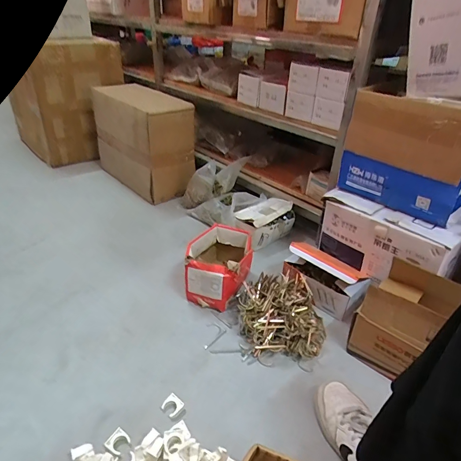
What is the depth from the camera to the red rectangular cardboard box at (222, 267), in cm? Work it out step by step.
Edge pixels: (219, 223), (219, 311)
Real size across the line of sight ≈ 22.5 cm
Size in the image = 311 − 223 = 88 px
Focal length ≈ 350 px
Depth = focal length × real size / size in the image = 350 × 22.5 / 88 = 89.5 cm
